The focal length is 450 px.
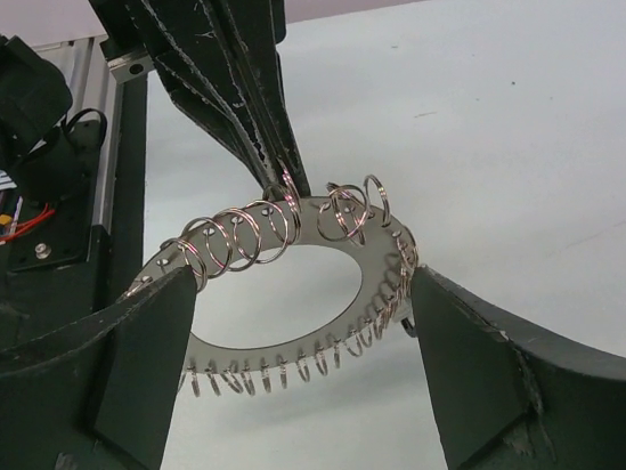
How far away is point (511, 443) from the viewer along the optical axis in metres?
0.08

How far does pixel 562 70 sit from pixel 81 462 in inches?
24.26

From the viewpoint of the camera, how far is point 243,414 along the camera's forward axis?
318 millimetres

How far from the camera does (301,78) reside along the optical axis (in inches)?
21.62

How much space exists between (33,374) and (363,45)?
1.952ft

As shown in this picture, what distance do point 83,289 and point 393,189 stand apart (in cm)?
29.7

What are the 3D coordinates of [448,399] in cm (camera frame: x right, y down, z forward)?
(3.4, 4.2, 11.4)

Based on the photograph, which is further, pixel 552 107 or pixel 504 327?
pixel 552 107

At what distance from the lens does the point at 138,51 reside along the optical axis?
18.1 cm

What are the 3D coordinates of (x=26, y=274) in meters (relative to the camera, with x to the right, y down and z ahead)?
(-0.258, 0.036, 0.395)

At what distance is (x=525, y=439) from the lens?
7.5 cm

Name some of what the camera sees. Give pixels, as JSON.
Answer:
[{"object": "keyring", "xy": [278, 349]}]

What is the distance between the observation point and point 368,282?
18.3 cm

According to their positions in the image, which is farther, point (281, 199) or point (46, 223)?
point (46, 223)

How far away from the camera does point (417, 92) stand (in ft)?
1.70

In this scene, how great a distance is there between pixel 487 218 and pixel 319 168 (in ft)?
0.55

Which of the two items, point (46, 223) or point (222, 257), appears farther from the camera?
point (46, 223)

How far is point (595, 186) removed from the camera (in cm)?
42.5
